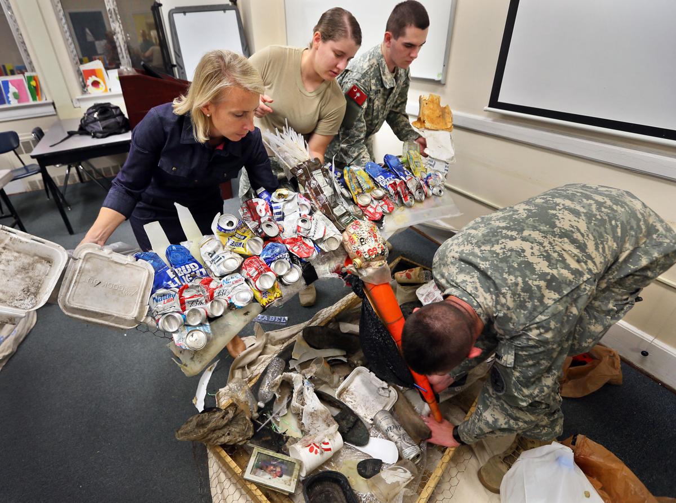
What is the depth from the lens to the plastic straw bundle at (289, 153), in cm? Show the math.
Edges: (263, 128), (294, 167)
True span across the line of sight ≈ 24.8 cm
Apparent span = sqrt((294 - 263)^2 + (167 - 128)^2) = 50 px
Focal length ≈ 360 px
Distance = focal length * true span / apparent span = 360 * 24.8 / 50 = 178.6 cm
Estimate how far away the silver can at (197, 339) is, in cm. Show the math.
Edges: (185, 339), (207, 339)
True span across the line of sight ≈ 7.3 cm
Apparent span = 207 - 185 = 22 px
Distance = focal length * true span / apparent span = 360 * 7.3 / 22 = 119.5 cm
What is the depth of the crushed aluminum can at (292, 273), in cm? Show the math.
Edges: (300, 267), (284, 284)
True span across the line of sight ≈ 8.8 cm
Apparent span = sqrt((300 - 284)^2 + (284 - 267)^2) = 23 px
Distance = focal length * true span / apparent span = 360 * 8.8 / 23 = 137.7 cm
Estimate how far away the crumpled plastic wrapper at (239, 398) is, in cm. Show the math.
Edges: (216, 401), (257, 401)
True span across the line of sight ≈ 17.1 cm
Apparent span = 257 - 216 = 41 px
Distance = focal length * true span / apparent span = 360 * 17.1 / 41 = 150.1 cm
